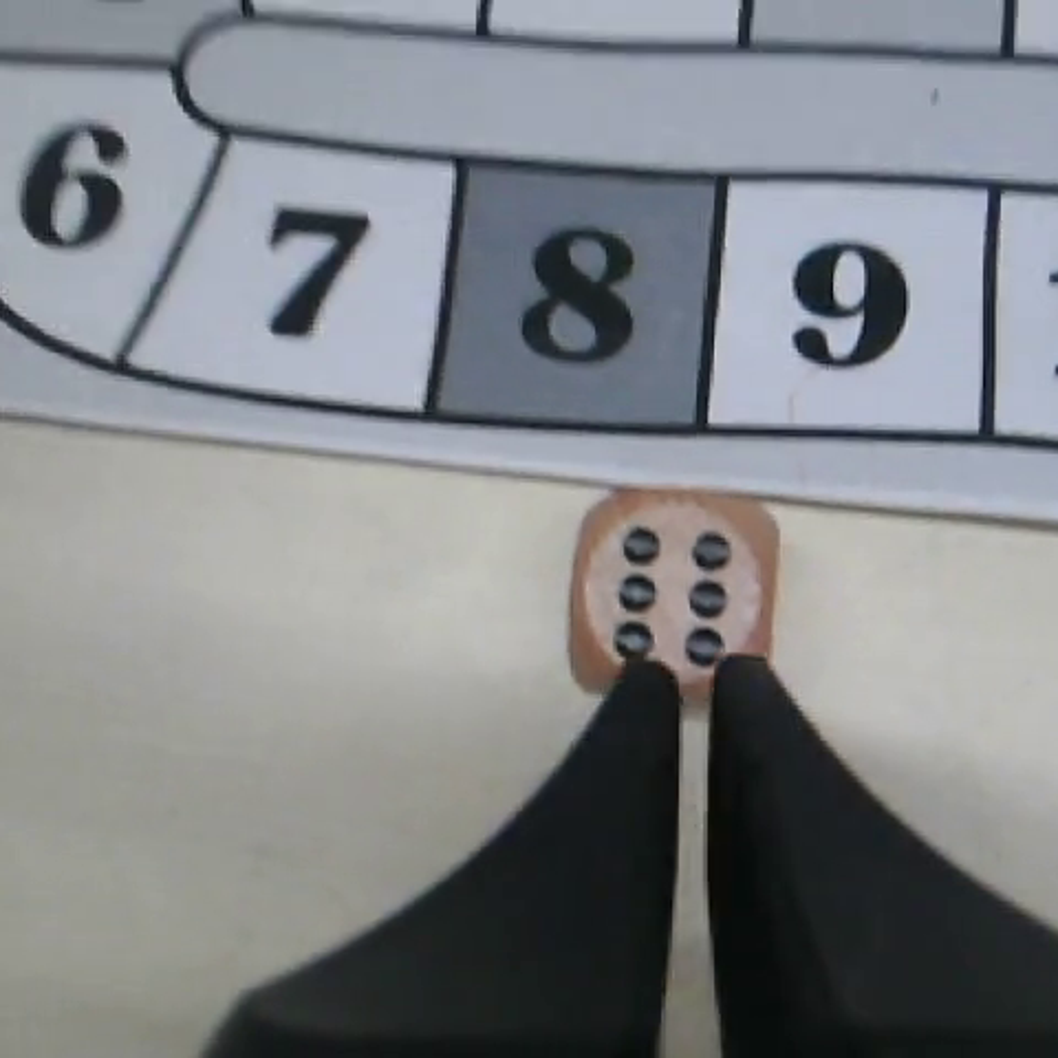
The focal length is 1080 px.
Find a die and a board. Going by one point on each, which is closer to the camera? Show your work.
Die: pixel (677, 589), depth: about 15.2 cm
Board: pixel (618, 89), depth: about 19.5 cm
Comparison: 15.2 < 19.5
Answer: die
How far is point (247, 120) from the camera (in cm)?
19.8
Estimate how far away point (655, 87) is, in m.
0.194
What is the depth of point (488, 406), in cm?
18.6
